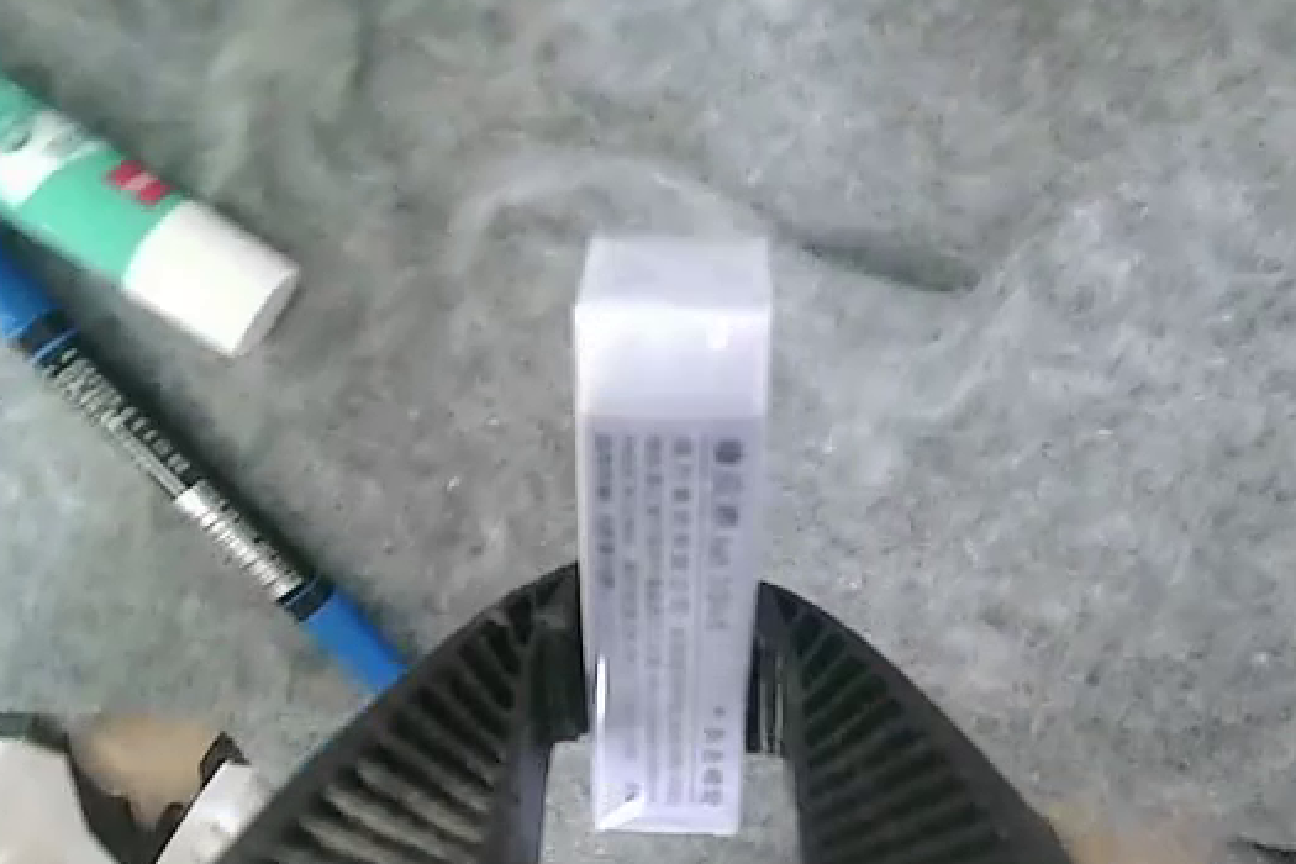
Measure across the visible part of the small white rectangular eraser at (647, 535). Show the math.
Actual span ≈ 1.8 cm
Edge pixels: (578, 535), (756, 535)
Apparent span = 756 - 578 = 178 px
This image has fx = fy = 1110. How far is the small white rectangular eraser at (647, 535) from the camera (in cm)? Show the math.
Depth = focal length · actual span / apparent span = 1110 · 1.8 / 178 = 11.2 cm
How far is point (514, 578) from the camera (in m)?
0.23
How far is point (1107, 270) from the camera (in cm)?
20.1
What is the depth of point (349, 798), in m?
0.09
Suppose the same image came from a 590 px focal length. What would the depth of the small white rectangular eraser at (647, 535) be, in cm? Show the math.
Depth = focal length · actual span / apparent span = 590 · 1.8 / 178 = 6.0 cm
